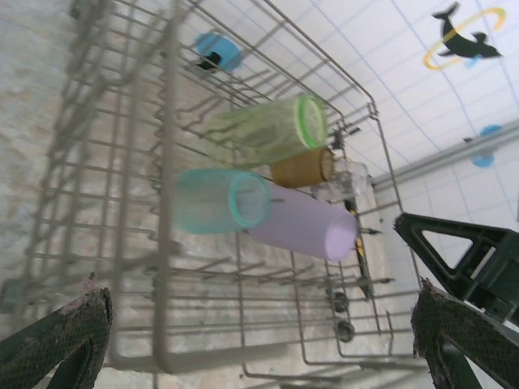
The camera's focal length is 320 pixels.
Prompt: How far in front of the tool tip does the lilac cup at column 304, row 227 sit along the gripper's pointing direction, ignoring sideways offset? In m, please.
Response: About 0.249 m

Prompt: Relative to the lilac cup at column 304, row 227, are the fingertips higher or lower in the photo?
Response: Lower

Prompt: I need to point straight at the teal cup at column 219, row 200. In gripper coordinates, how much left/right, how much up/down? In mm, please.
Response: Left by 39 mm / down by 69 mm

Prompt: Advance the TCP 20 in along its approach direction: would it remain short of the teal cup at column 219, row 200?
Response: Nope

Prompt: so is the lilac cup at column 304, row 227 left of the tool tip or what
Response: Nope

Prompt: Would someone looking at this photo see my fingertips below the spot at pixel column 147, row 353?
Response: Nope

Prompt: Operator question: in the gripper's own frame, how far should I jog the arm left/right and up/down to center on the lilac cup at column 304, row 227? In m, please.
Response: Right by 0.052 m / down by 0.134 m

